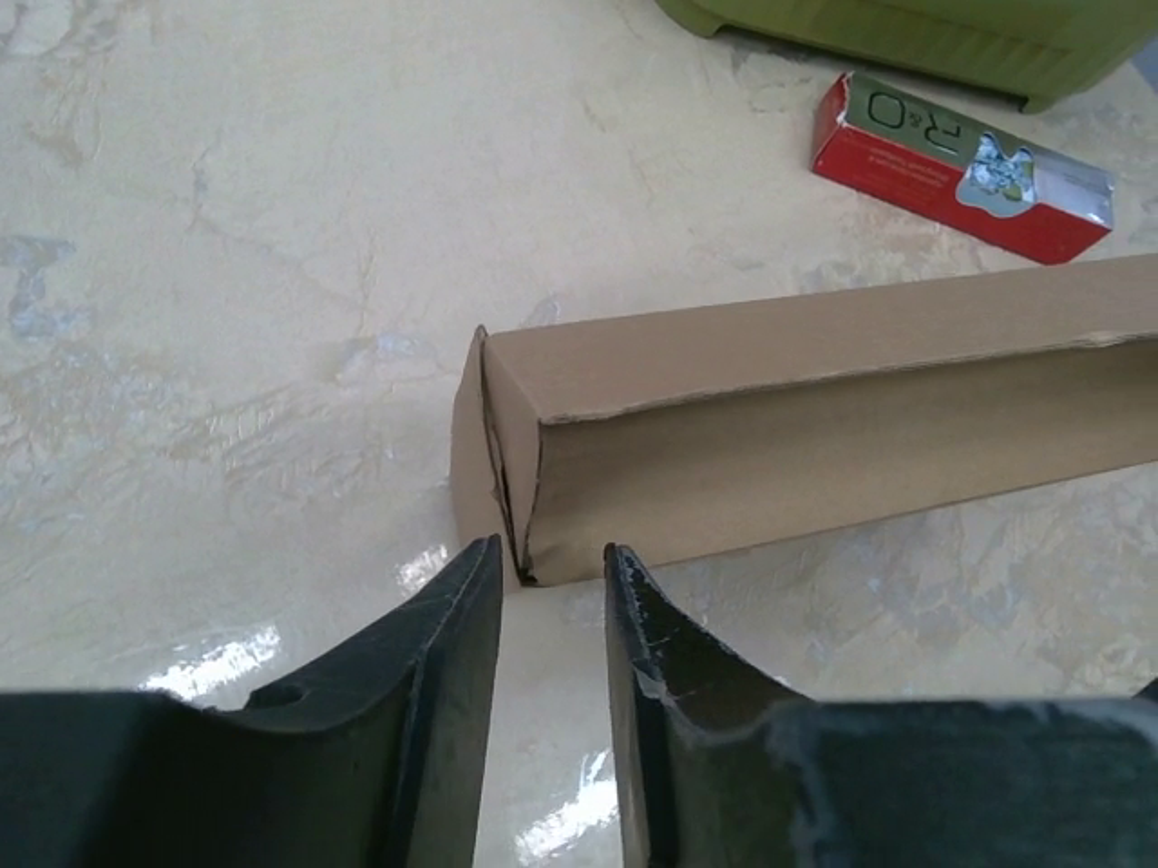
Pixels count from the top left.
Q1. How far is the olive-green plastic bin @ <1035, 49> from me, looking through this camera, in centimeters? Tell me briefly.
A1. The depth of the olive-green plastic bin @ <1035, 49> is 44 centimeters.

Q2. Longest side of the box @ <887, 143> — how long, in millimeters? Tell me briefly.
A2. At its longest, the box @ <887, 143> measures roughly 193 millimeters.

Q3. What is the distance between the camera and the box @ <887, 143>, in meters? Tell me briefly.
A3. The camera sees the box @ <887, 143> at a depth of 0.41 meters.

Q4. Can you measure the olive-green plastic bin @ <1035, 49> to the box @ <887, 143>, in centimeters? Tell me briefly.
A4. The olive-green plastic bin @ <1035, 49> and the box @ <887, 143> sit about 13 centimeters from each other.

